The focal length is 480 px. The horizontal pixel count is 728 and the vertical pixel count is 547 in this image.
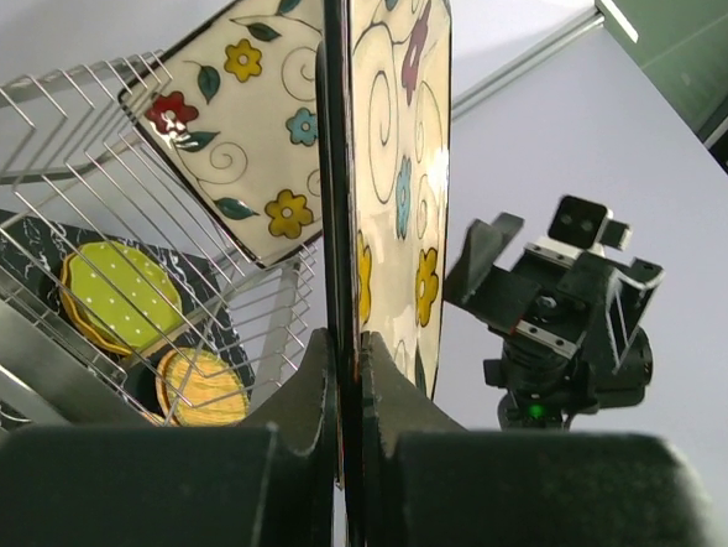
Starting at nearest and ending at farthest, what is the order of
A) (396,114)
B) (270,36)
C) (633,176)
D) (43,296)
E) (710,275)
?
(396,114), (270,36), (43,296), (710,275), (633,176)

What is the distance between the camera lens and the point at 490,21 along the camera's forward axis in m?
0.796

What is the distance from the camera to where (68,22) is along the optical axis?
48.1cm

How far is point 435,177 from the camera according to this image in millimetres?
249

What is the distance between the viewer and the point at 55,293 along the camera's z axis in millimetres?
675

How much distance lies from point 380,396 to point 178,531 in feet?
0.195

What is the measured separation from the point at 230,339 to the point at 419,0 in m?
0.913

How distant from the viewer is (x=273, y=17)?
411mm

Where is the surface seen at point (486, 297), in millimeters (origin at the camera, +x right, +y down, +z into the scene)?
(93, 18, 367)

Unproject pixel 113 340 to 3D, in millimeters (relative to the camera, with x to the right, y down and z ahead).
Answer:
(-364, 97, 691)

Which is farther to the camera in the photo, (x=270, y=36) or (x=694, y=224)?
(x=694, y=224)

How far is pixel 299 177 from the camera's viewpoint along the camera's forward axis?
1.544 feet

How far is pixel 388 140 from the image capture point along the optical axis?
0.153m

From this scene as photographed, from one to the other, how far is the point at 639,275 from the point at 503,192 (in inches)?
23.37

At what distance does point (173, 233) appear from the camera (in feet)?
3.124

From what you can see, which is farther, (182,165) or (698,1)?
(698,1)

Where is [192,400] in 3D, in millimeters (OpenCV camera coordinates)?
(-279, 206, 779)

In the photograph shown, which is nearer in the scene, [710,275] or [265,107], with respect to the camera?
[265,107]

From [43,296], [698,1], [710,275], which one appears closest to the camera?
[43,296]

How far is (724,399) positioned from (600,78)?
1.937 feet

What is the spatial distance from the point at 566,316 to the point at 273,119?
0.306 m

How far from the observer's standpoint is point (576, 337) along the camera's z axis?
1.171 ft

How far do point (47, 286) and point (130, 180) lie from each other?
0.199 m
